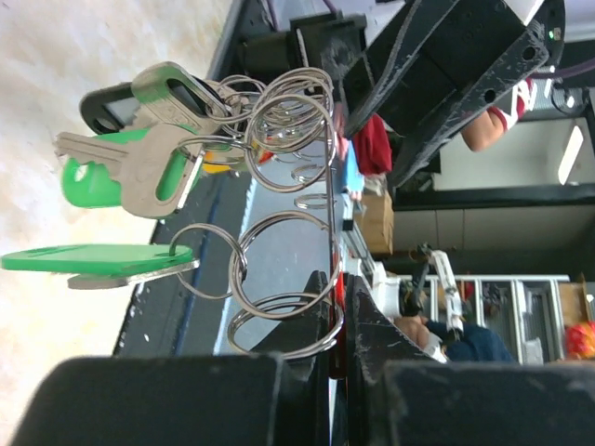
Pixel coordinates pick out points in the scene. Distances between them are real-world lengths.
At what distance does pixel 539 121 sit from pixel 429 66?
5.001 meters

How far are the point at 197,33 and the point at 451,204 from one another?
405.7 centimetres

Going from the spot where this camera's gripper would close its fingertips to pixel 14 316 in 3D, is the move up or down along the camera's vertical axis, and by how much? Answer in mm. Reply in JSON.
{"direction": "down", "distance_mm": 31}

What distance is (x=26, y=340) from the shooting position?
23.8cm

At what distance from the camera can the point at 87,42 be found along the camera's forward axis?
281 mm

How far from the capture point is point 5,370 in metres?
0.228

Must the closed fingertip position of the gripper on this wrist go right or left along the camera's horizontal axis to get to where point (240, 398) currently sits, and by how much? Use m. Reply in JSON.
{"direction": "left", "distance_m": 0.020}

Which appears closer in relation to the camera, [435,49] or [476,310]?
[435,49]

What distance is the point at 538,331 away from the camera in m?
3.114

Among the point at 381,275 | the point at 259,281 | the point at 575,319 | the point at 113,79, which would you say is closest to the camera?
the point at 113,79

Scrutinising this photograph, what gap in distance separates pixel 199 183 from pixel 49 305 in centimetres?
17.3

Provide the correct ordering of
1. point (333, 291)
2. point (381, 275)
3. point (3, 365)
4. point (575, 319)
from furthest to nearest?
point (575, 319), point (381, 275), point (3, 365), point (333, 291)

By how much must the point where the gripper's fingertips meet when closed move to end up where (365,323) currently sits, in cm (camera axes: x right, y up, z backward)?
(0.0, -0.3, 5.9)

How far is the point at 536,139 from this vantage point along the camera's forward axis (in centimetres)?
421.7

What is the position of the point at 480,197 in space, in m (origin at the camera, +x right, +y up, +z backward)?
(1.896, 0.264, -3.989)

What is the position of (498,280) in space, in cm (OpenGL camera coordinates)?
(176.8, -50.4, -335.6)

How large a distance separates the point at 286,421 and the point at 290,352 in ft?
0.115

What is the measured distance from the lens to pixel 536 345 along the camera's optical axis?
10.058 ft

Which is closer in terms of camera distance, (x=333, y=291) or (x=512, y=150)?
(x=333, y=291)

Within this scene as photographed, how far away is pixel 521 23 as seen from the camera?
227mm

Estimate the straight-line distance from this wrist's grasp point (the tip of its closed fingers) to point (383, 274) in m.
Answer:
0.970

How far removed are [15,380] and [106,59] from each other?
0.211m

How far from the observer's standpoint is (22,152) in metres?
0.239

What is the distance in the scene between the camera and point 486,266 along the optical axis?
4.026 meters

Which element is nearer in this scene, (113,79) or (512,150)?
(113,79)

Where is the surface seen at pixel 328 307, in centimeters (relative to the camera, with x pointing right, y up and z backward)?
(0.8, -2.1, -10.2)

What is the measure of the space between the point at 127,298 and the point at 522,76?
30.9 centimetres
